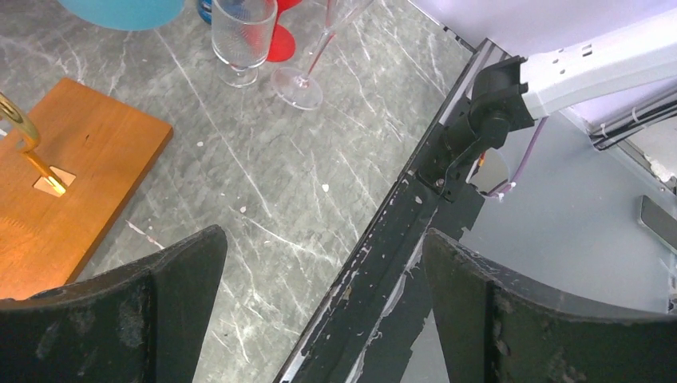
[request] Find the depth of the surface at (33, 136). Answer in cm.
[reply] From where the picture was taken, the surface at (33, 136) is about 22.7 cm away.
[request] which is deeper the surface at (516, 95) or the surface at (672, 128)
[reply] Comparing the surface at (516, 95) with the surface at (672, 128), the object at greater depth is the surface at (672, 128).
[request] If I'm looking through this camera, how far away is the surface at (415, 353) (cm)?
[reply] The distance between the lens and the surface at (415, 353) is 39.6 cm.
[request] Does the camera see the surface at (305, 159) from a shorter distance than the surface at (591, 30)?
[reply] yes
